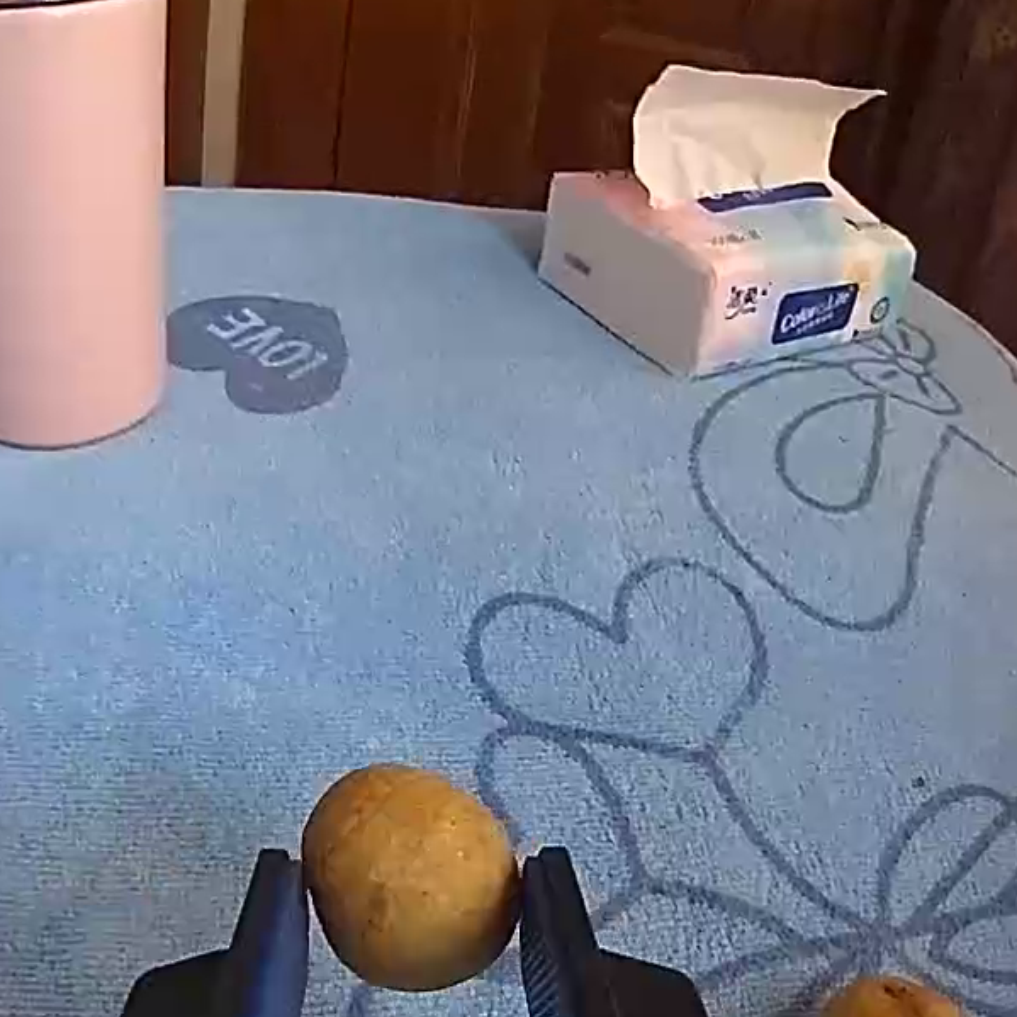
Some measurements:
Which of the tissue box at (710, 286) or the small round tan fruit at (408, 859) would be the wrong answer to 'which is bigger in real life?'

the small round tan fruit

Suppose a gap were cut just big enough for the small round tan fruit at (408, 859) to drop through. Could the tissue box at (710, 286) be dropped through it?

no

